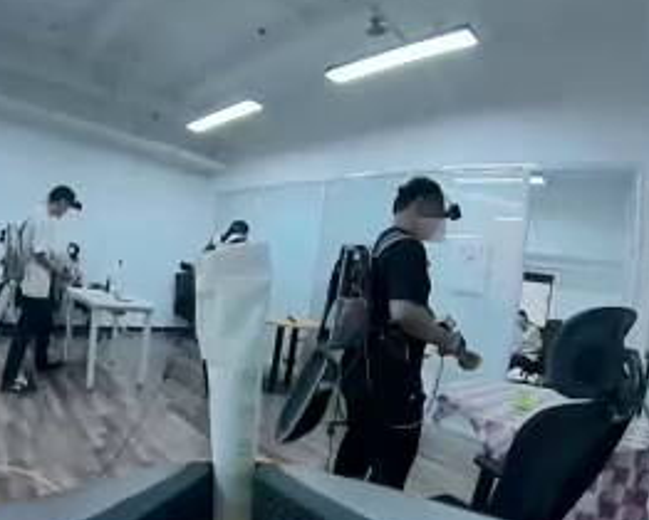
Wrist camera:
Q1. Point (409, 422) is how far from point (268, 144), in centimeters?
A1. approx. 469.1 centimeters

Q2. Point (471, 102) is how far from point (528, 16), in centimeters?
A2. approx. 96.0 centimeters

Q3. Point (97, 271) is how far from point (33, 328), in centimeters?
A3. approx. 240.2 centimeters

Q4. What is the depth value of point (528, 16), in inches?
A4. approx. 112.5 inches

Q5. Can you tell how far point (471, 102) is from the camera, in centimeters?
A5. approx. 358.5 centimeters

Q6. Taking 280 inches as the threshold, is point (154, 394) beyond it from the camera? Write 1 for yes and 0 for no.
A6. 0

